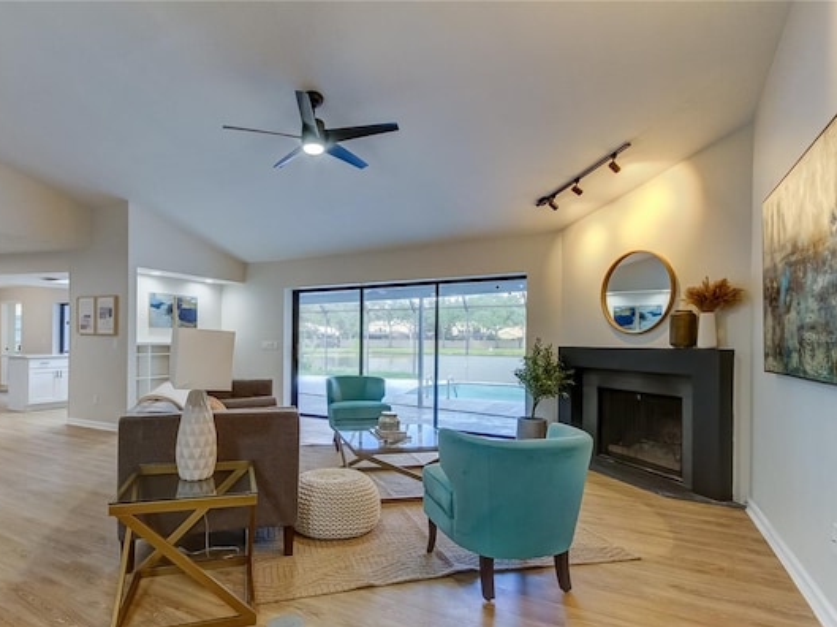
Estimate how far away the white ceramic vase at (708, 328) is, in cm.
376.4
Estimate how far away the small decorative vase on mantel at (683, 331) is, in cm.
386.9
